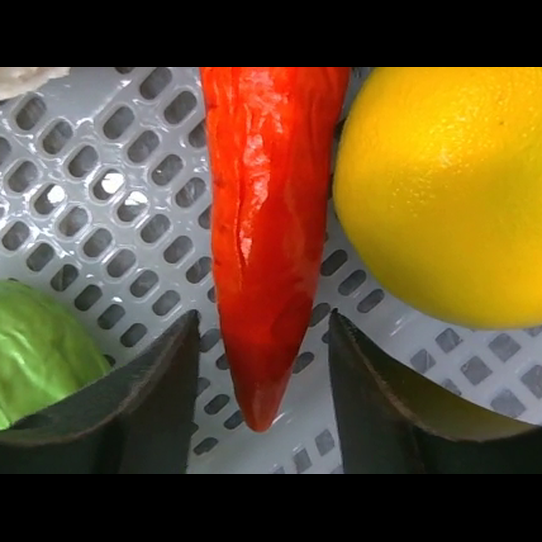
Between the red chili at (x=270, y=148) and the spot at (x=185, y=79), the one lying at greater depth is the spot at (x=185, y=79).
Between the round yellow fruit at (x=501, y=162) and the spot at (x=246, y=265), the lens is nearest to the round yellow fruit at (x=501, y=162).
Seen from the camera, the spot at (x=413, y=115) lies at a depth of 10 cm.
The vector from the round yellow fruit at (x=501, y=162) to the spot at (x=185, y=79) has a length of 9 cm.
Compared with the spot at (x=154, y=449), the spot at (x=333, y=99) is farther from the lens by 2 cm.
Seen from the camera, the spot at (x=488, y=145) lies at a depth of 9 cm.
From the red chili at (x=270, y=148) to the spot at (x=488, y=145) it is 4 cm.
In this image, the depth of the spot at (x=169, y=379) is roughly 10 cm.
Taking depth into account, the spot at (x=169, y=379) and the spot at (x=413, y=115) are 7 cm apart.
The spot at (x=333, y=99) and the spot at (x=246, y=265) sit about 4 cm from each other.
